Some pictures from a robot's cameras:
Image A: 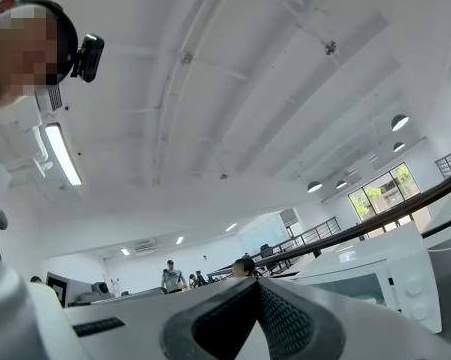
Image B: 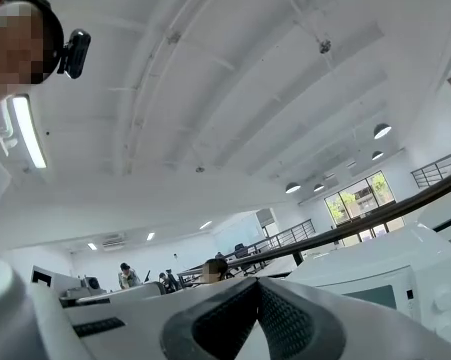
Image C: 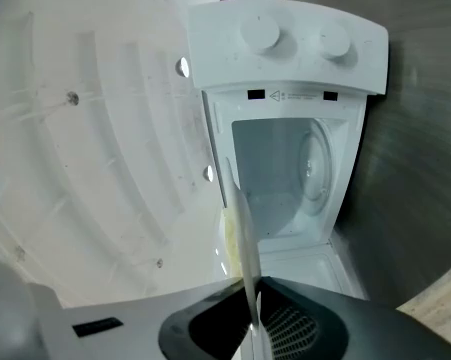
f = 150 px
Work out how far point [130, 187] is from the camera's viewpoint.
approximately 364 centimetres
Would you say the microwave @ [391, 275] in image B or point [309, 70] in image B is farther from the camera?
point [309, 70] in image B
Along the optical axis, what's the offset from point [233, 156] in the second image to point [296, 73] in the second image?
approximately -219 centimetres
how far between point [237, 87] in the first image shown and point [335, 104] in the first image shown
approximately 290 centimetres
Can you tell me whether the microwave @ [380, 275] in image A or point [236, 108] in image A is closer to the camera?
the microwave @ [380, 275] in image A
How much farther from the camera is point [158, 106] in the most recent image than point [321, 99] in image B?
132 centimetres
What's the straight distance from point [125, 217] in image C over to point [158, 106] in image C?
approximately 344 centimetres
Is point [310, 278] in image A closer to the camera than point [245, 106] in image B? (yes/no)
yes
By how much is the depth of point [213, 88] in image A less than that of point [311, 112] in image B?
112 centimetres
